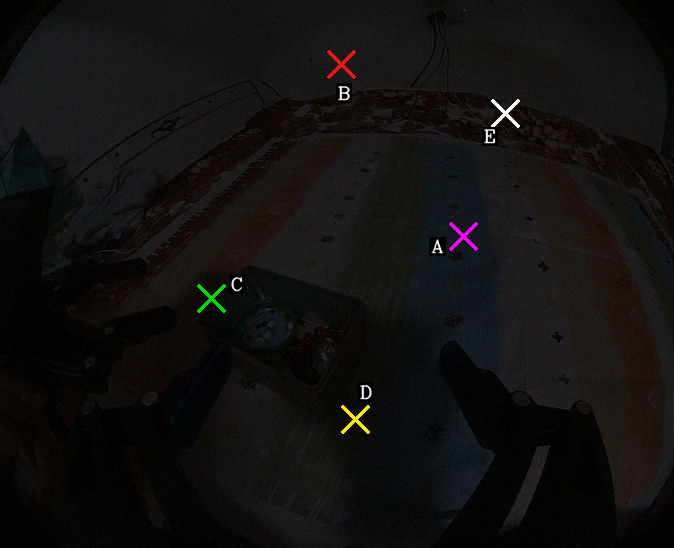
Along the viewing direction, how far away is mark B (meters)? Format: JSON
{"result_m": 0.899}
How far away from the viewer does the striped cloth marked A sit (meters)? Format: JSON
{"result_m": 0.353}
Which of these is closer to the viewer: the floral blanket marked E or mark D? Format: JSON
{"result": "mark D"}
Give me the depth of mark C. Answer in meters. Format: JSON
{"result_m": 0.329}
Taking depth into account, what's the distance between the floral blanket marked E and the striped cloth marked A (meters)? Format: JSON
{"result_m": 0.743}
